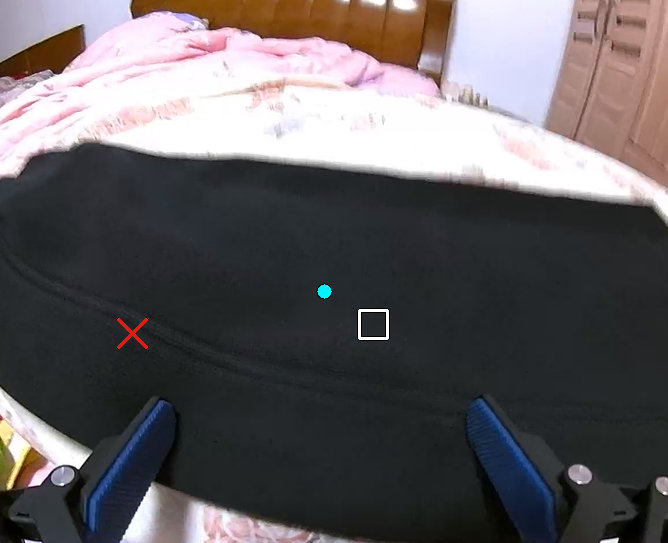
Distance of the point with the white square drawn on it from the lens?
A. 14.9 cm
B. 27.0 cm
A. 14.9 cm
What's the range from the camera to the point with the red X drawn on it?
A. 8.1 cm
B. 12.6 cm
B. 12.6 cm
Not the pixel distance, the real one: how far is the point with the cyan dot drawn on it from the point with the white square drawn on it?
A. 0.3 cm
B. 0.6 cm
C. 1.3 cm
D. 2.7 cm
D. 2.7 cm
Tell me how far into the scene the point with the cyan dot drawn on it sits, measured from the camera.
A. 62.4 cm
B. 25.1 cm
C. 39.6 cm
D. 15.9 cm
D. 15.9 cm
